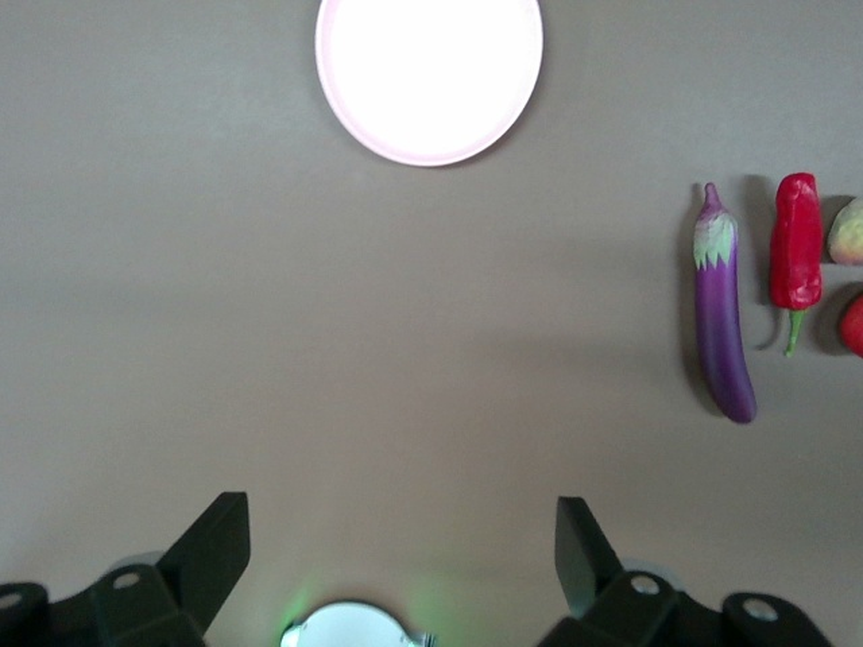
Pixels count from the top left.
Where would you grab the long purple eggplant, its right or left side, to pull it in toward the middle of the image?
Left.
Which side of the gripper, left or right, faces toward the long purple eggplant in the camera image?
Right.
